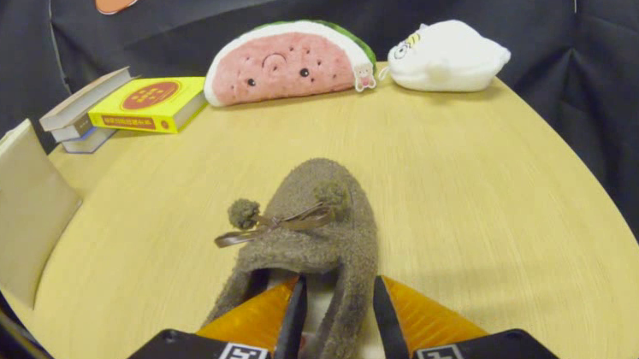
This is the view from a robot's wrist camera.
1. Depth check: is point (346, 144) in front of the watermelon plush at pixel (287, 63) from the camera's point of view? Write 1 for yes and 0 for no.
1
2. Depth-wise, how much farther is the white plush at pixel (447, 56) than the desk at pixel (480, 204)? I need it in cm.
12.9
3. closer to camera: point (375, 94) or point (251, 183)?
point (251, 183)
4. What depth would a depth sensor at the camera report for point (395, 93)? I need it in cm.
40.3
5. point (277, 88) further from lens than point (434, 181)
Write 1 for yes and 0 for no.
1
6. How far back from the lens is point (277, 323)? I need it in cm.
10.0
